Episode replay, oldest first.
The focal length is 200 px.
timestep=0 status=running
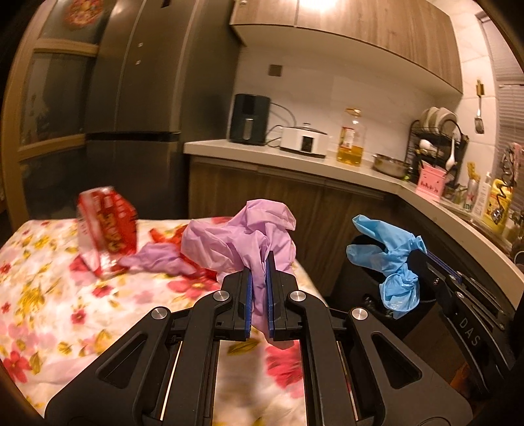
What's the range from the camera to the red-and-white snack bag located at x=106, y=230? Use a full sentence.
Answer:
The red-and-white snack bag located at x=106, y=230 has a depth from the camera of 25.0 centimeters.
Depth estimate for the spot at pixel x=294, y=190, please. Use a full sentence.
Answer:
The picture puts the spot at pixel x=294, y=190 at a depth of 82.7 centimeters.
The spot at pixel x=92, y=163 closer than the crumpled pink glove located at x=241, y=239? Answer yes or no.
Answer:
No
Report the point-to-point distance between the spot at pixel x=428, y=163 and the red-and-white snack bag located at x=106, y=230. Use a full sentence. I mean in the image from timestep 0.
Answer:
The straight-line distance between the spot at pixel x=428, y=163 and the red-and-white snack bag located at x=106, y=230 is 146.2 centimeters.
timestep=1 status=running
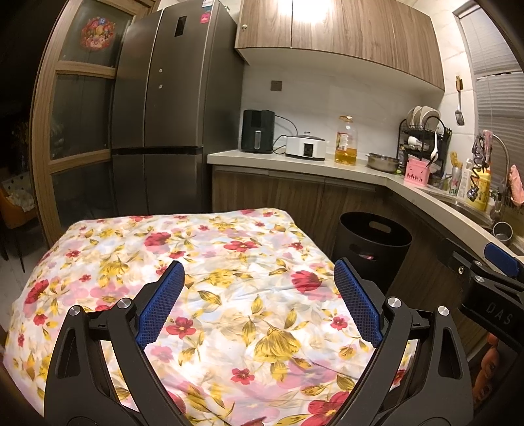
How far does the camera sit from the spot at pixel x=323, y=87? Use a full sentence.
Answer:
Relative to the camera, the spot at pixel x=323, y=87 sits at a depth of 127.2 centimeters.
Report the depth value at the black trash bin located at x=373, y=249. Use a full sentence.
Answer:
The black trash bin located at x=373, y=249 is at a depth of 38.9 centimeters.
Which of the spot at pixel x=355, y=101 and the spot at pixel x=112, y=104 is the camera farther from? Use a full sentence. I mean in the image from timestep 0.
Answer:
Of the spot at pixel x=355, y=101 and the spot at pixel x=112, y=104, the camera is farther from the spot at pixel x=355, y=101.
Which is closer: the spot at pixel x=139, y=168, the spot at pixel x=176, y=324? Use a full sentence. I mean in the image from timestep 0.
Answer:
In the depth comparison of the spot at pixel x=139, y=168 and the spot at pixel x=176, y=324, the closer one is the spot at pixel x=176, y=324.
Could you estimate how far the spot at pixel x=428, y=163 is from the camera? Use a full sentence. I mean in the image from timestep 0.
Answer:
From the lens, the spot at pixel x=428, y=163 is about 87.8 centimeters away.
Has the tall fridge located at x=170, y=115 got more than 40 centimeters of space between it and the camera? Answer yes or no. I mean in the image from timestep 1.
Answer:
Yes
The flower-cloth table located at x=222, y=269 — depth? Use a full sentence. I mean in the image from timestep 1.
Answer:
Relative to the camera, the flower-cloth table located at x=222, y=269 sits at a depth of 37.6 centimeters.
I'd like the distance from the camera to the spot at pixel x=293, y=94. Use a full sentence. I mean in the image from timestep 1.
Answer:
The range from the camera to the spot at pixel x=293, y=94 is 133.9 centimeters.
